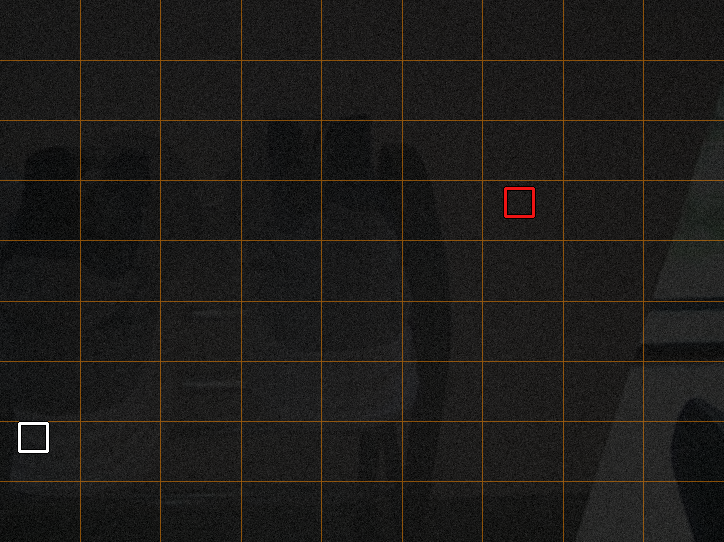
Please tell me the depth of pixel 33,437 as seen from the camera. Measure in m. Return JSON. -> {"estimate_m": 0.339}
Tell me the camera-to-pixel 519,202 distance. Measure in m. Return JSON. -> {"estimate_m": 0.596}
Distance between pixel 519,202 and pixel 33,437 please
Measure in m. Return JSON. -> {"estimate_m": 0.385}
